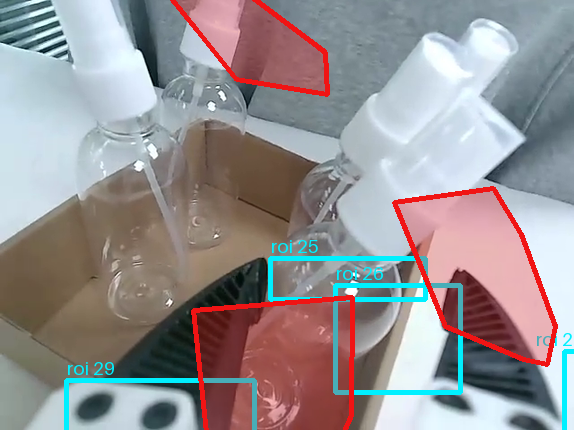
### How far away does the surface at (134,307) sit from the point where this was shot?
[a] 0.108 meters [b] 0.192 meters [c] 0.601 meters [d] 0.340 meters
b

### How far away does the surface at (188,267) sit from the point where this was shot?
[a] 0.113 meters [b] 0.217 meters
b

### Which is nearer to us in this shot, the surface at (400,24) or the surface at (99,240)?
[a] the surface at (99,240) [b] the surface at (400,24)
a

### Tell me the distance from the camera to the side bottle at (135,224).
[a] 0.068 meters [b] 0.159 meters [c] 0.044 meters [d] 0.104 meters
b

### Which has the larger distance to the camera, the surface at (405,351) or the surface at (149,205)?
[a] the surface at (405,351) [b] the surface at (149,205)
a

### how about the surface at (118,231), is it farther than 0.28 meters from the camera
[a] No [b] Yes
a

